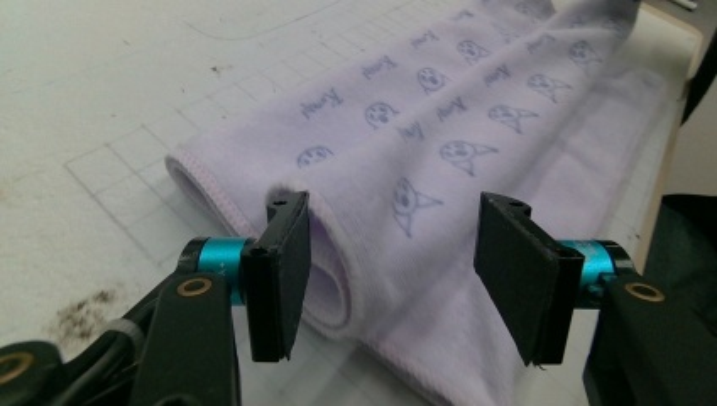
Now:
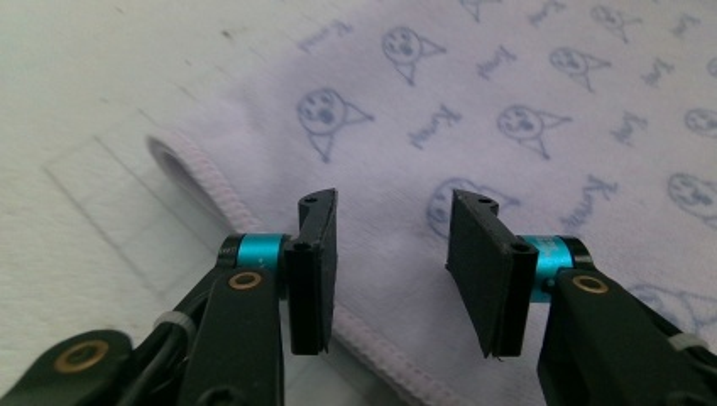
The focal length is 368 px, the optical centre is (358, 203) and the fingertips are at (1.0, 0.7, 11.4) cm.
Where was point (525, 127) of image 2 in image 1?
[460, 154]
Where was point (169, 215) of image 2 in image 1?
[166, 207]
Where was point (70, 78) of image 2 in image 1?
[84, 95]
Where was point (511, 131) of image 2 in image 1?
[449, 156]
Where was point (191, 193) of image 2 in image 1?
[188, 192]
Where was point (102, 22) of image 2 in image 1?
[111, 51]
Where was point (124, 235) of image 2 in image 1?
[130, 220]
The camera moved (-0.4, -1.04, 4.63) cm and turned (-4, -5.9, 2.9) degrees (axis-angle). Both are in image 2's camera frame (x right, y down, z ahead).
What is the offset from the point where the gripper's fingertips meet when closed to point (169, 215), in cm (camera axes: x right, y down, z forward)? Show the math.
In image 1: (166, 207)
Lens distortion: small
Without the rotation = (166, 207) rotated by (4, 5.9, -2.9) degrees = (212, 190)
Parallax in x = 212 - 169 = 43 px
Pixels from centre = 212 - 358 = -146 px
Depth = (focal length * move right - pixels from centre * move ahead) / parallax = (368 * (-0.4) - (-146) * 4.63) / 43 = (-147.2 - (-675.98)) / 43 = 528.78 / 43 = 12.3 cm
Right of the camera = (x - centre x) * depth / focal length = (169 - 358) * 12.3 / 368 = -6.3 cm
Down from the camera = (y - centre y) * depth / focal length = (215 - 203) * 12.3 / 368 = 0.4 cm
Offset = (right, down, depth) - fingertips = (-6.3, 0.4, 12.3) - (1.0, 0.7, 11.4) = (-7.3, -0.3, 0.9) cm
Would closing now pinch that exact spot? no
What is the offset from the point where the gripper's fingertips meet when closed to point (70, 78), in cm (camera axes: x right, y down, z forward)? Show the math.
In image 1: (84, 95)
Lens distortion: small
Without the rotation = (84, 95) rotated by (4, 5.9, -2.9) degrees = (129, 87)
Parallax in x = 129 - 70 = 59 px
Pixels from centre = 129 - 358 = -229 px
Depth = (focal length * move right - pixels from centre * move ahead) / parallax = (368 * (-0.4) - (-229) * 4.63) / 59 = (-147.2 - (-1060.27)) / 59 = 913.07 / 59 = 15.5 cm
Right of the camera ≈ -12.3 cm
Down from the camera ≈ -5.3 cm
Offset = (right, down, depth) - fingertips = (-12.3, -5.3, 15.5) - (1.0, 0.7, 11.4) = (-13.3, -6.0, 4.1) cm
Would closing now pinch that exact spot? no
